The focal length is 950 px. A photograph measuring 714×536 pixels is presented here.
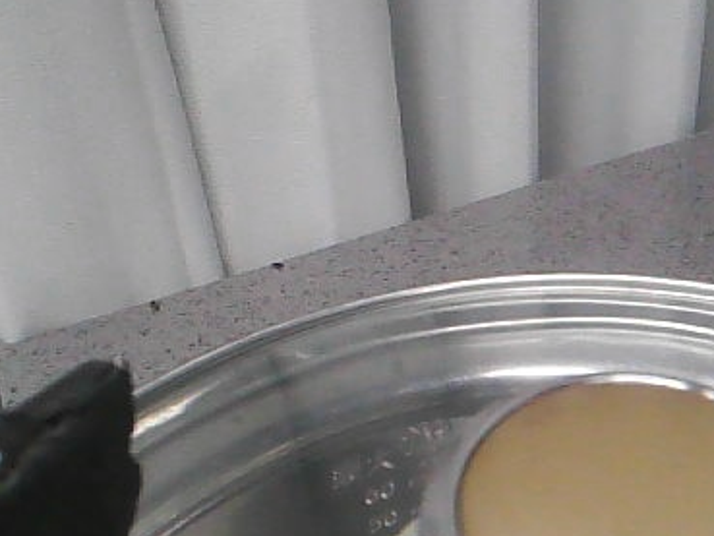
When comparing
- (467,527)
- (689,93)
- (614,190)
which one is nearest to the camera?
(467,527)

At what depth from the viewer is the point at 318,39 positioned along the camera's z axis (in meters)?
0.451

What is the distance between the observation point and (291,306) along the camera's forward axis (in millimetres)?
469

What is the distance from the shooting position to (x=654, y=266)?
0.470 metres

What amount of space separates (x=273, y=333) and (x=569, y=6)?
15.24 inches

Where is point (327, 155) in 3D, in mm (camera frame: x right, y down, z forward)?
(-15, -57, 484)

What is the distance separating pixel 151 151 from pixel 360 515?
0.272 metres

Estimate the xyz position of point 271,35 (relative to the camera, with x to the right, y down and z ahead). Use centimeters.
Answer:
(-4.0, -10.8, 44.4)

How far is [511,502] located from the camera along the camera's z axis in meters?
0.096

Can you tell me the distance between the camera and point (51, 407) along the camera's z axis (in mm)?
101

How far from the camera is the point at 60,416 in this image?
0.100m

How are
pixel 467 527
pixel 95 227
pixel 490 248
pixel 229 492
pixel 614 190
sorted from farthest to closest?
pixel 614 190
pixel 490 248
pixel 95 227
pixel 229 492
pixel 467 527

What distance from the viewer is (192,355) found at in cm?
44.4

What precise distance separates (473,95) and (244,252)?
0.151 meters

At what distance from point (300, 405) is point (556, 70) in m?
0.397

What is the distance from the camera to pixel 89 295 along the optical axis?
467 mm

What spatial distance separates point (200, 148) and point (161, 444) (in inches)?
11.15

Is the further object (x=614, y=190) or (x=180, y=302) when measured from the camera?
(x=614, y=190)

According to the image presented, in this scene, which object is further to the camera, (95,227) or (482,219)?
(482,219)

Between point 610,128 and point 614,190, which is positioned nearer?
point 614,190

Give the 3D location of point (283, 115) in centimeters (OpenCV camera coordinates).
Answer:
(-3.6, -7.5, 46.6)

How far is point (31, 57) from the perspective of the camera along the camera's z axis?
39.6cm

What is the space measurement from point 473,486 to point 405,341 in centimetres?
11.9
